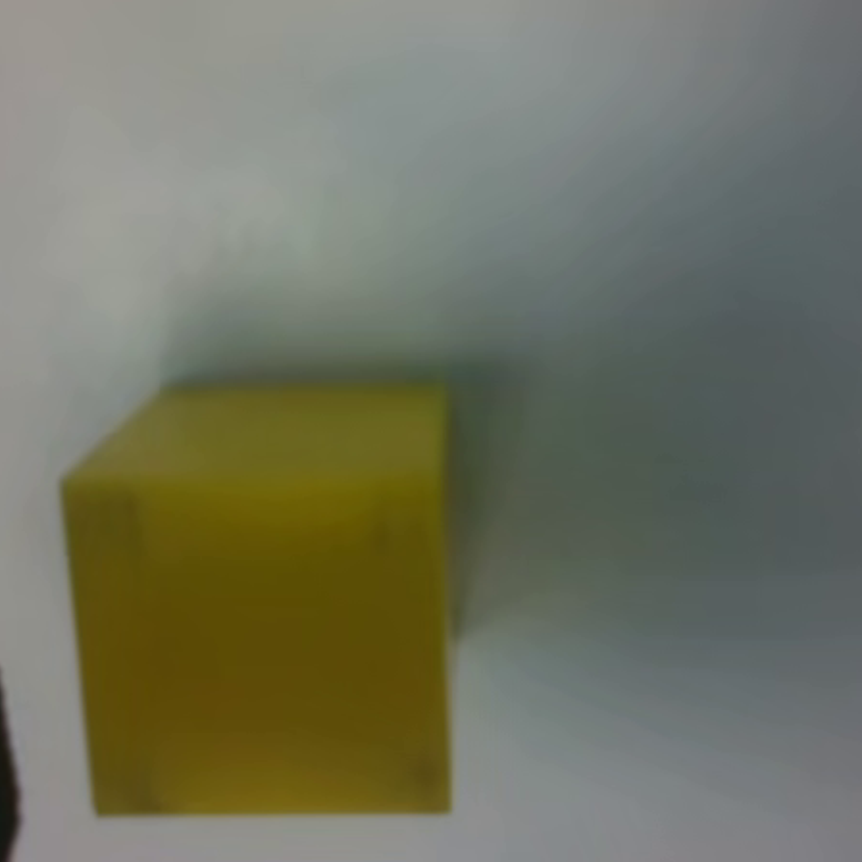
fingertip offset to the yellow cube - left 19 millimeters, up 9 millimeters, forward 6 millimeters
